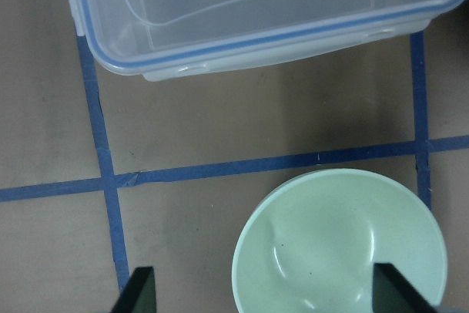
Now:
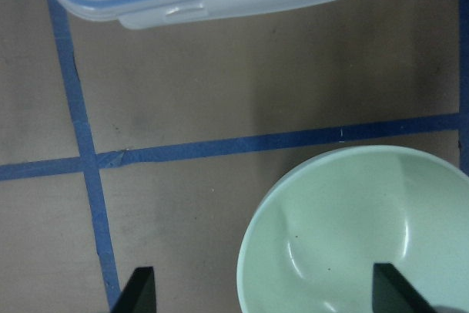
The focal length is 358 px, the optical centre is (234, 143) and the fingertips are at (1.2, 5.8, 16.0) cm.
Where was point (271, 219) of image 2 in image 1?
[260, 229]
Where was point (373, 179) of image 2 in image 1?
[344, 196]
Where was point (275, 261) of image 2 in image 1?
[264, 266]
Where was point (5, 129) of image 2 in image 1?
[39, 155]
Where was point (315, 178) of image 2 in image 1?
[296, 194]
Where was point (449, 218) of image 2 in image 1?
[405, 228]
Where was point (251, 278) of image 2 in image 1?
[244, 280]
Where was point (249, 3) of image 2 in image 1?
[241, 63]
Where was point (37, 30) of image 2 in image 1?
[69, 74]
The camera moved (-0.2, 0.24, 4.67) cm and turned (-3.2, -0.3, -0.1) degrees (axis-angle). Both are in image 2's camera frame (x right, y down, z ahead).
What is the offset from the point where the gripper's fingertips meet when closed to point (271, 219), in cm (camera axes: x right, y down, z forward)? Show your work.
In image 1: (260, 229)
Lens distortion: small, but the parallax is too slight for a reliable depth
Depth by eye ≈ 21.7 cm
Right of the camera = (x - centre x) * depth / focal length = (271 - 234) * 21.7 / 358 = 2.2 cm
Down from the camera = (y - centre y) * depth / focal length = (219 - 143) * 21.7 / 358 = 4.6 cm
Offset = (right, down, depth) - fingertips = (2.2, 4.6, 21.7) - (1.2, 5.8, 16.0) = (1.0, -1.2, 5.7) cm
Would closing now pinch that exact spot? no
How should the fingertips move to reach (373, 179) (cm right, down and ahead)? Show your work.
In image 1: (344, 196)
Lens distortion: small
Corrected for the turn = (344, 196) rotated by (3.2, 0.3, 0.1) degrees = (345, 176)
Parallax in x = 345 - 373 = -28 px
Pixels from centre = 345 - 234 = 111 px
Depth = (focal length * move right - pixels from centre * move ahead) / parallax = (358 * (-0.2) - 111 * 4.67) / (-28) = (-71.6 - 518.37) / (-28) = -589.97 / (-28) = 21.1 cm
Right of the camera = (x - centre x) * depth / focal length = (373 - 234) * 21.1 / 358 = 8.2 cm
Down from the camera = (y - centre y) * depth / focal length = (179 - 143) * 21.1 / 358 = 2.1 cm
Offset = (right, down, depth) - fingertips = (8.2, 2.1, 21.1) - (1.2, 5.8, 16.0) = (7.0, -3.7, 5.1) cm
Would closing now pinch that exact spot? no
